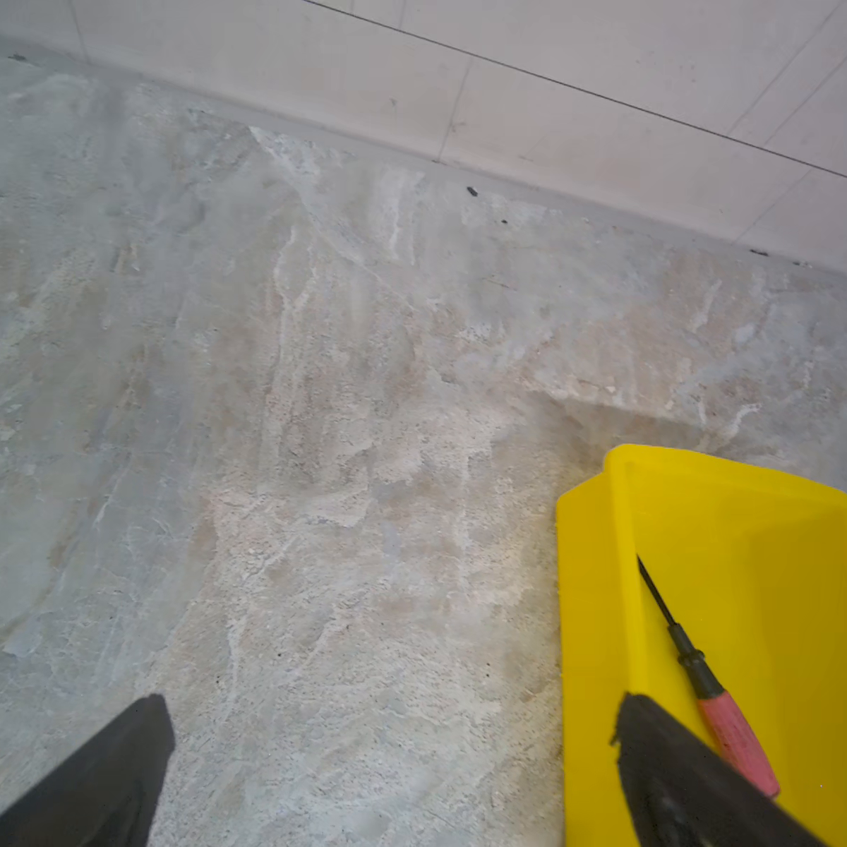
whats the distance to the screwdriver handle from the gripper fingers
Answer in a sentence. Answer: Right now, the screwdriver handle is 31.3 centimetres from the gripper tips.
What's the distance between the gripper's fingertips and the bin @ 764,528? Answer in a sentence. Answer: The Euclidean distance from the gripper fingertips to the bin @ 764,528 is 36.5 centimetres.
